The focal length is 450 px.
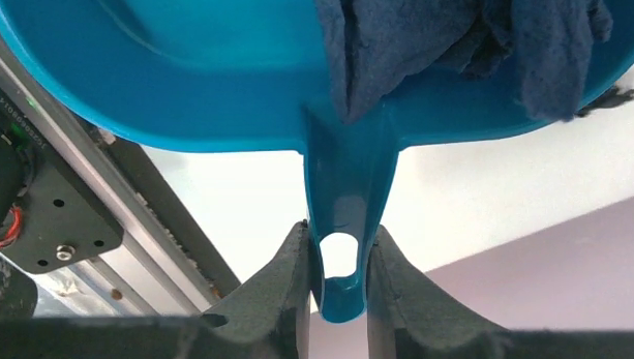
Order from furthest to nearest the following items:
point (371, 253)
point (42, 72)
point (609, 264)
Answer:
1. point (609, 264)
2. point (371, 253)
3. point (42, 72)

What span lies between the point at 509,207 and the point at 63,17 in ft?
1.20

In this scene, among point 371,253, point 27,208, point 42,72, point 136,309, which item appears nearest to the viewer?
point 42,72

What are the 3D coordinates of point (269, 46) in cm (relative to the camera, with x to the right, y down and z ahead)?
(-1.1, -3.1, 10.3)

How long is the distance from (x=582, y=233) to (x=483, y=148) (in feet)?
0.57

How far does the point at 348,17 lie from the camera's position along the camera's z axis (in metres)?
0.08

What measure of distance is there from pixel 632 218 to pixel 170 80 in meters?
0.46

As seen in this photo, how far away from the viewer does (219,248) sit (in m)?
0.35

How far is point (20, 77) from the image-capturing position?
0.786ft

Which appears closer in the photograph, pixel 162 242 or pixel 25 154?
pixel 25 154

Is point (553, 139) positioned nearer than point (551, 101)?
No

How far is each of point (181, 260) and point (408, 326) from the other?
304mm

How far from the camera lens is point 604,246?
16.04 inches

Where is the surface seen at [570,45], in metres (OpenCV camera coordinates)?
(0.049, -0.026, 0.082)

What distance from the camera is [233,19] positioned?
99 mm

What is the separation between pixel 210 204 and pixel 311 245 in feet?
0.69

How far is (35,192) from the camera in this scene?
27.8cm

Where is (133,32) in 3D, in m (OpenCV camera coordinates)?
(-0.039, -0.031, 0.098)

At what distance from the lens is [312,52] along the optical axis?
105 millimetres

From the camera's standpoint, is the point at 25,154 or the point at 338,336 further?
the point at 338,336

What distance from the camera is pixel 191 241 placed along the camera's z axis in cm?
34.2

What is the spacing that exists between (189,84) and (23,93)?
0.19 metres

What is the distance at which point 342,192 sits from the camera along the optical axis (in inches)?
4.33
